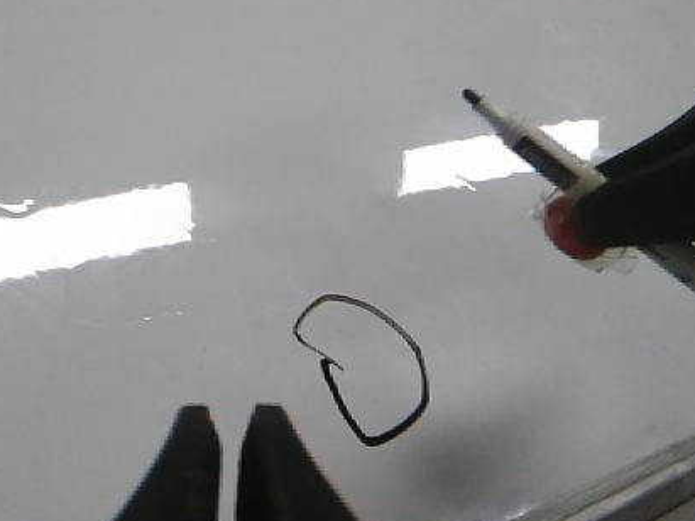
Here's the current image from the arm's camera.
| sensor-to-whiteboard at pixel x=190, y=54 distance (mm) | 479 |
| required lateral move for the whiteboard | left |
| TCP approach offset of the marker at pixel x=682, y=261 (mm) | 214 |
| end effector lateral offset to the marker at pixel x=682, y=261 (mm; count right as positive) | +184 |
